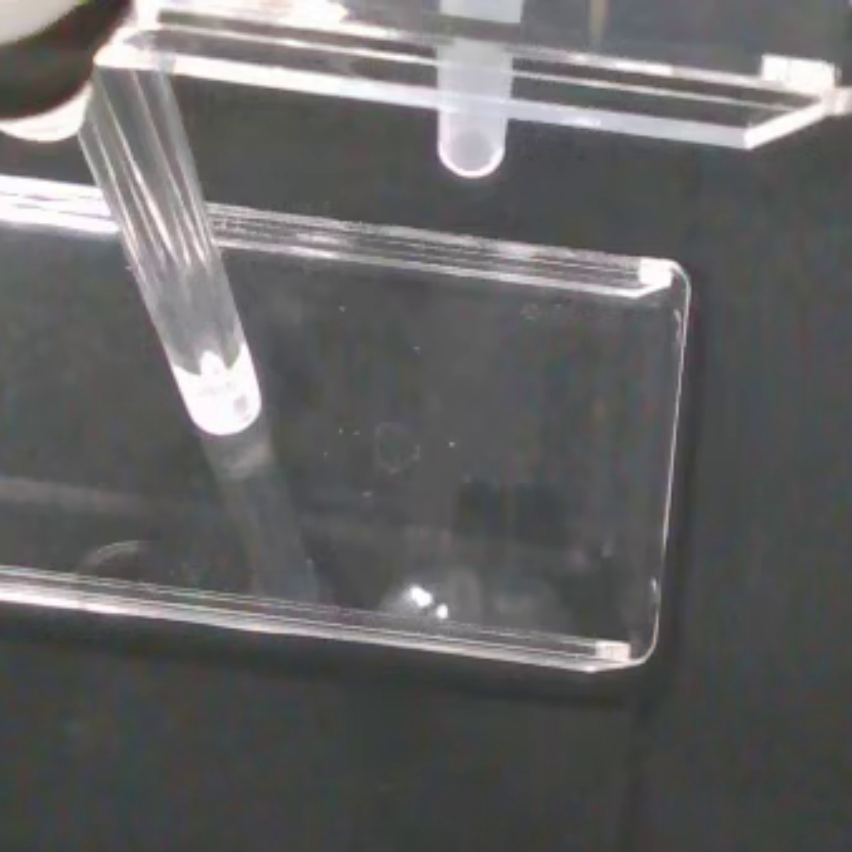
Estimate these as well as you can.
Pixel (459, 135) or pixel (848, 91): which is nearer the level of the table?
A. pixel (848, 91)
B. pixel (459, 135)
B
